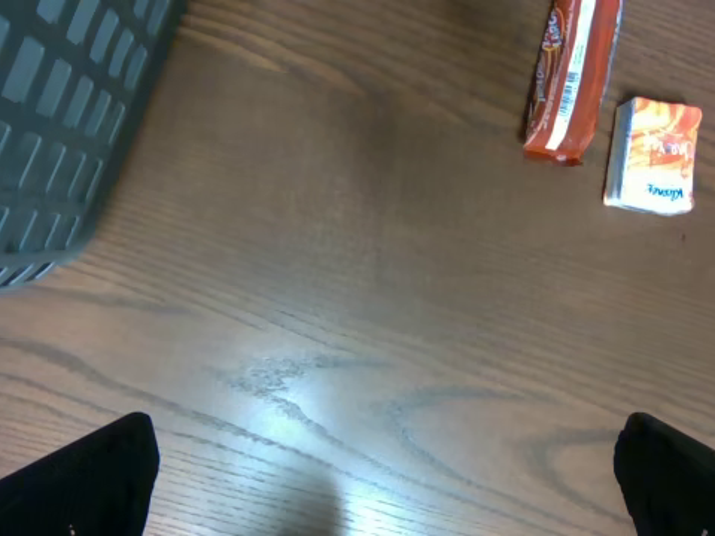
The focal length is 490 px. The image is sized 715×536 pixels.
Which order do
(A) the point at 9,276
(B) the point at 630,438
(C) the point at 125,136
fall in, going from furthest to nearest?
(C) the point at 125,136 > (A) the point at 9,276 > (B) the point at 630,438

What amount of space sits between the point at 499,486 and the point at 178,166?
32.5 cm

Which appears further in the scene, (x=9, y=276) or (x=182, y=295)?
(x=182, y=295)

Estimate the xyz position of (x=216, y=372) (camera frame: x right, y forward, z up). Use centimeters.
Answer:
(-9.7, 34.2, -7.3)

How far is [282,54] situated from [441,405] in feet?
0.900

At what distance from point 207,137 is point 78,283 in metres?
0.133

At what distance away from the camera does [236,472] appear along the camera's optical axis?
34.3cm

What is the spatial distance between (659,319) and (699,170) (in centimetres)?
11.8

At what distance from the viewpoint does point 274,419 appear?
1.127 ft

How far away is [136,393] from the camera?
341mm

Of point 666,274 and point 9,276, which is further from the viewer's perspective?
point 666,274

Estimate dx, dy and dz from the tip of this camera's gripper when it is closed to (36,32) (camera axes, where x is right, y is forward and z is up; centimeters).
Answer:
(-13.6, 10.9, 13.1)

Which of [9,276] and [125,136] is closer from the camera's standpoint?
[9,276]

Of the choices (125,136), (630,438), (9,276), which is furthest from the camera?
(125,136)

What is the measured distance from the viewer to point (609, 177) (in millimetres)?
338

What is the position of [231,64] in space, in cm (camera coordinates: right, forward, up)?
(-8.7, 34.1, 14.2)

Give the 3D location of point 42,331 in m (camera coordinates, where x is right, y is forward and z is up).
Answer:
(-0.213, 0.339, -0.043)

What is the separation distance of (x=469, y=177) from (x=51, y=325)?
12.11 inches

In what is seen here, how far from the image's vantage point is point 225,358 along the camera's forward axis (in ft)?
1.123

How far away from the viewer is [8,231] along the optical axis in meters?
0.241

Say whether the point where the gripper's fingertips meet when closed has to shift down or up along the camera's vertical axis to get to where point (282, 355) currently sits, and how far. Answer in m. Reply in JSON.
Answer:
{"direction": "down", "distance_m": 0.027}

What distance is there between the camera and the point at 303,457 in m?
0.344

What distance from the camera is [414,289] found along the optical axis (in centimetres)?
34.6

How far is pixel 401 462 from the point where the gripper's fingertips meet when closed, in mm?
274

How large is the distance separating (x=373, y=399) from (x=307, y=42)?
0.257 metres

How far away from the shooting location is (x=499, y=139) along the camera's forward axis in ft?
1.136

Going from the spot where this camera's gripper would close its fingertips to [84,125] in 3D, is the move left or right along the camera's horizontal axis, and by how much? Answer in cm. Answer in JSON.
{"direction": "left", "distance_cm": 15.4}
